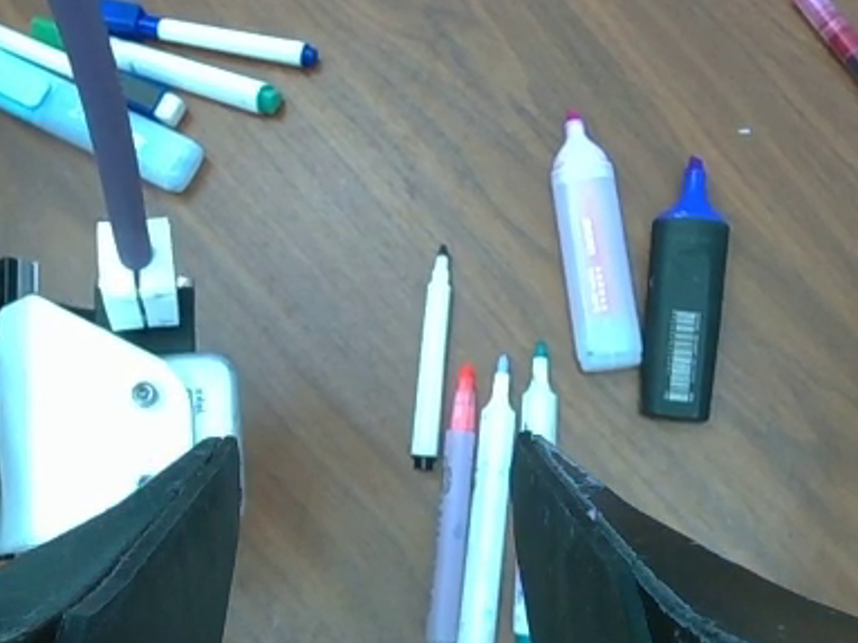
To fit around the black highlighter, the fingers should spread 2.6cm.
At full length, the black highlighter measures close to 9.9cm.
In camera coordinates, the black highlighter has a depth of 31.7cm.
